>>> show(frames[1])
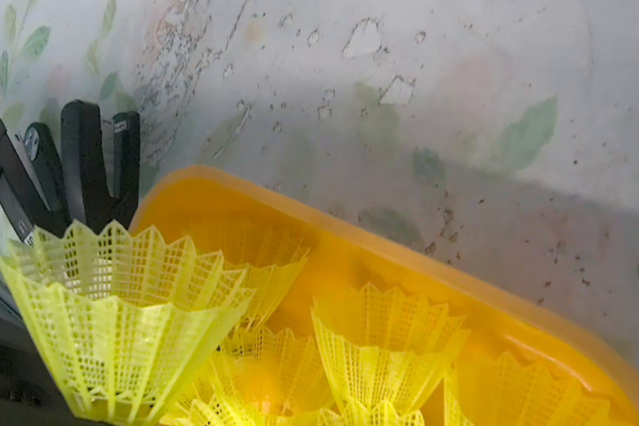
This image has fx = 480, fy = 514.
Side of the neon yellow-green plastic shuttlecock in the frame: left.
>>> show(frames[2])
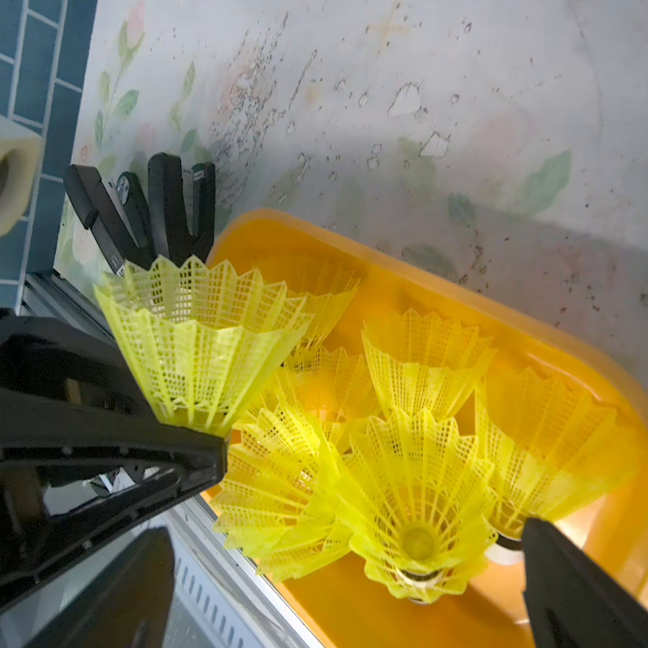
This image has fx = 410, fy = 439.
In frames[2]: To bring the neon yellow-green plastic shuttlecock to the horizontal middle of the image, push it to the right.
